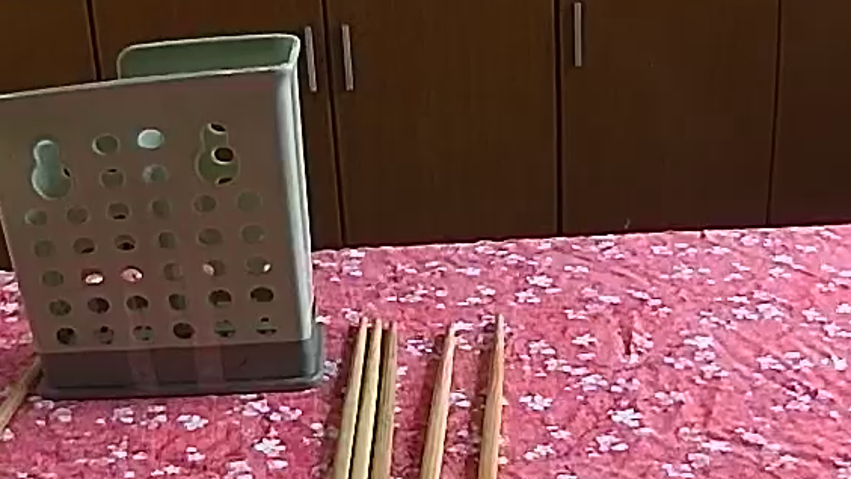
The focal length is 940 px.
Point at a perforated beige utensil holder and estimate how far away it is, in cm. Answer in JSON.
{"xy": [156, 216], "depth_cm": 36.6}
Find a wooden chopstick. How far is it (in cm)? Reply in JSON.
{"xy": [491, 408], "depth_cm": 37.5}
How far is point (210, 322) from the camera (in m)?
0.39
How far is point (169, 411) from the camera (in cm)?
39.1
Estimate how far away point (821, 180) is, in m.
1.63
